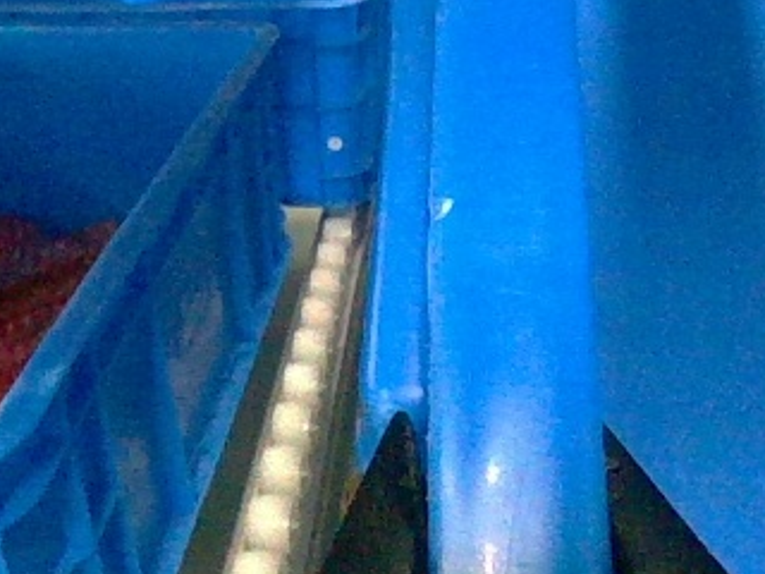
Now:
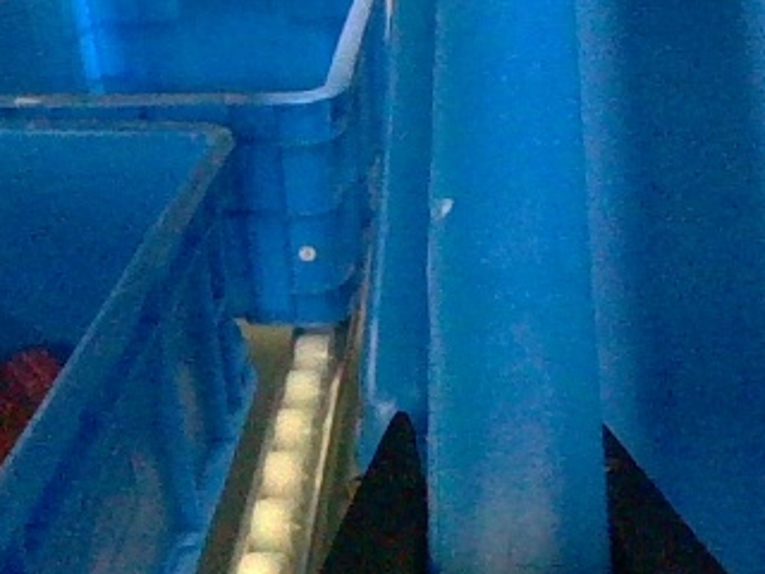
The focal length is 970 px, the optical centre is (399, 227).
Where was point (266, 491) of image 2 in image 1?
[304, 322]
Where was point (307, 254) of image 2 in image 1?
[335, 144]
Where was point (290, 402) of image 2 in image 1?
[321, 264]
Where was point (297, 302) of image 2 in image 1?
[326, 186]
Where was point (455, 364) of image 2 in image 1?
moved
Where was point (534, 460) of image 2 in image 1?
moved
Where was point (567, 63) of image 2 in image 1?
moved
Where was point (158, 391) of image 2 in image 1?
[225, 212]
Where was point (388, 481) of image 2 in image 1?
on the gripper
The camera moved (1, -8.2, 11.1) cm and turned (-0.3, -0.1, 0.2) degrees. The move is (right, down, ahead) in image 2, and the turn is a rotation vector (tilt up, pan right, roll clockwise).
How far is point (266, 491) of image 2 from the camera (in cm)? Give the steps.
Match in image 1: (304, 322)
Lens distortion: small
Without the rotation = (304, 322) rotated by (0.3, 0.1, -0.2) degrees = (306, 317)
Parallax in y = 317 - 491 = -174 px
Pixels from centre = 317 - 227 = 90 px
Depth = (focal length * move down - pixels from centre * move ahead) / parallax = (970 * (-8.2) - 90 * 11.1) / (-174) = (-7954 - 999) / (-174) = -8953 / (-174) = 51.5 cm
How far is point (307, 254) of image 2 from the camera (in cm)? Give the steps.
Match in image 1: (335, 144)
Lens distortion: small
Without the rotation = (335, 144) rotated by (0.3, 0.1, -0.2) degrees = (336, 139)
Parallax in y = 139 - 254 = -115 px
Pixels from centre = 139 - 227 = -88 px
Depth = (focal length * move down - pixels from centre * move ahead) / parallax = (970 * (-8.2) - (-88) * 11.1) / (-115) = (-7954 - (-976.8)) / (-115) = -6977.2 / (-115) = 60.7 cm
